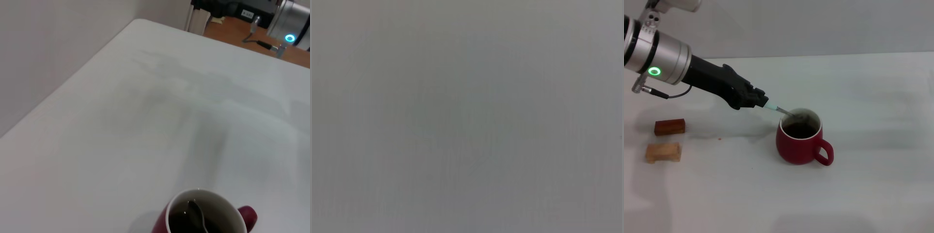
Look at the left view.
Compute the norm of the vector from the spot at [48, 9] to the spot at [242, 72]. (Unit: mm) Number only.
430
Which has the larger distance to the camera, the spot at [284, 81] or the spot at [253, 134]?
spot at [284, 81]
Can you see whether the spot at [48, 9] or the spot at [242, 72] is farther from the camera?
spot at [242, 72]
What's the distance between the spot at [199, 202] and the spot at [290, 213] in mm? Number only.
169
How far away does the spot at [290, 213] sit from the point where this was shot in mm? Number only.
408
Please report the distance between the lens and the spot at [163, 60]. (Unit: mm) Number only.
657
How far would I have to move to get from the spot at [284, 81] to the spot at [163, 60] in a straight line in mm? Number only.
273
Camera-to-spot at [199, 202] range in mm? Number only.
321
